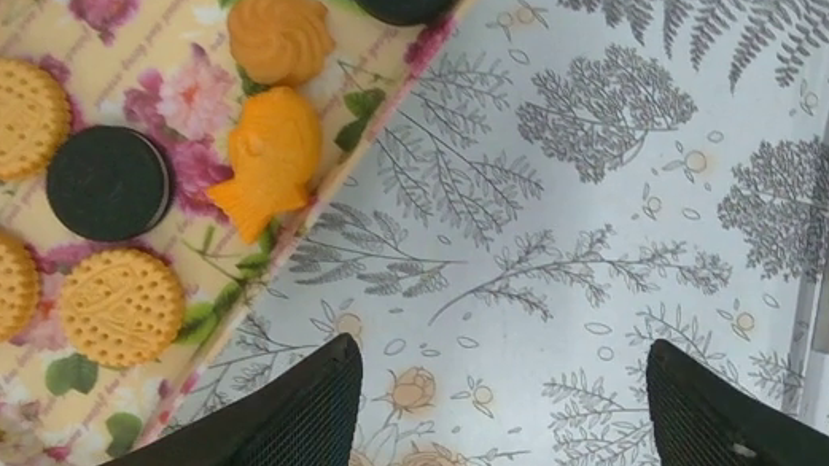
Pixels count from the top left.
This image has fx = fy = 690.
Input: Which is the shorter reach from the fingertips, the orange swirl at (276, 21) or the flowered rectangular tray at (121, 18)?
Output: orange swirl
